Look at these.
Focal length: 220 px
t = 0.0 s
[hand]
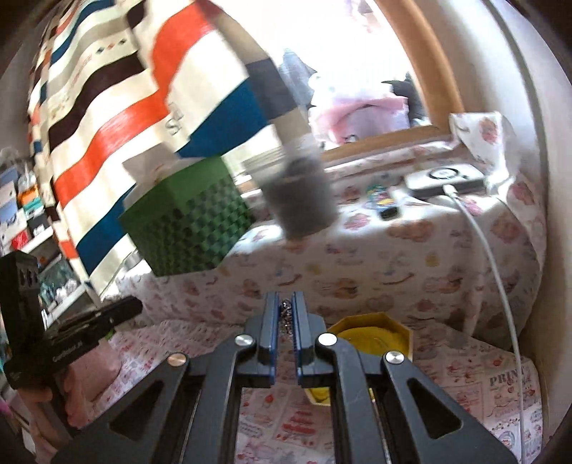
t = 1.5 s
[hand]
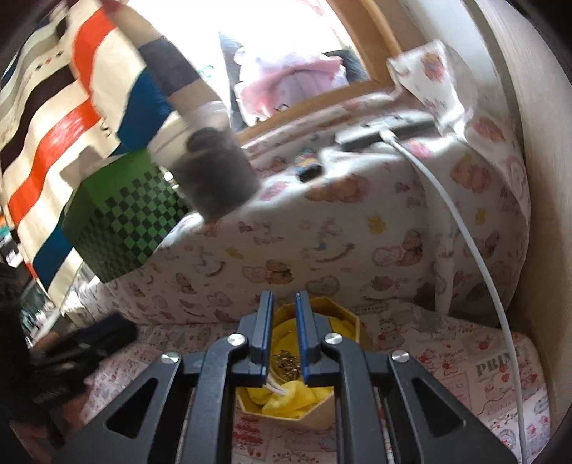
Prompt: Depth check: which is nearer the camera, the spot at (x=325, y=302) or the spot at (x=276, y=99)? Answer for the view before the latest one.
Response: The spot at (x=276, y=99).

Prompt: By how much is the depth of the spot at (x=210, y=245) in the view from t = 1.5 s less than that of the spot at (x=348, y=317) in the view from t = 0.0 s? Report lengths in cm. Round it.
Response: 4 centimeters.

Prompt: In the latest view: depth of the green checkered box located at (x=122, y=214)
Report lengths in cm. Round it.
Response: 21 centimeters.

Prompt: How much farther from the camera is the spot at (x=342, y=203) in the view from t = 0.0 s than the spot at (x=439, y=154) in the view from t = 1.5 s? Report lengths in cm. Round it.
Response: 16 centimeters.

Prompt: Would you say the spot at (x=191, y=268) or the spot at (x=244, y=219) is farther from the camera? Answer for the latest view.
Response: The spot at (x=191, y=268).

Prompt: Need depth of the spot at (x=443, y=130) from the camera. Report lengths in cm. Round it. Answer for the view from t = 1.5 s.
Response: 13 centimeters.

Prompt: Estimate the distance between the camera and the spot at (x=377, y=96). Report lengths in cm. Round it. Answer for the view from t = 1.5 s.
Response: 20 centimeters.

